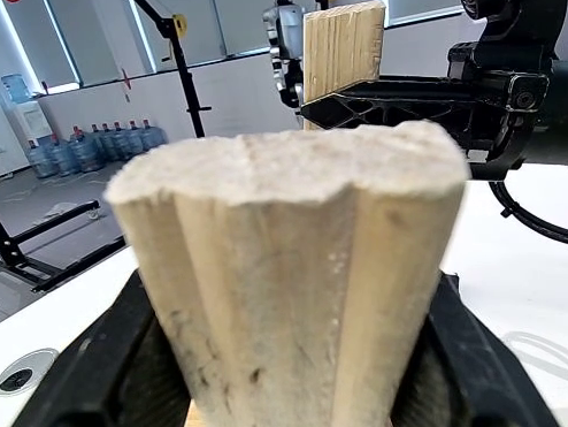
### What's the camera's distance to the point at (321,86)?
Looks like 15.9 cm.

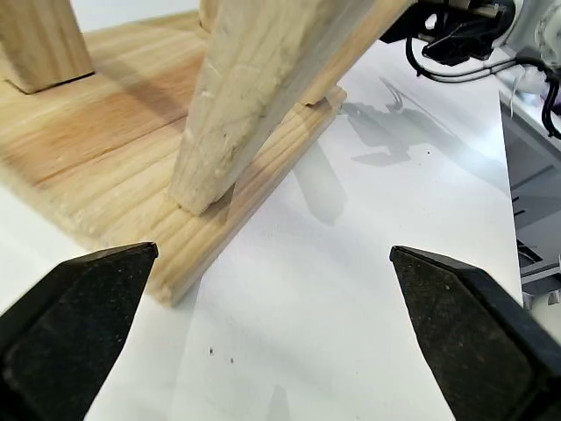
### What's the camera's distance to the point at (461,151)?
Looks like 35.6 cm.

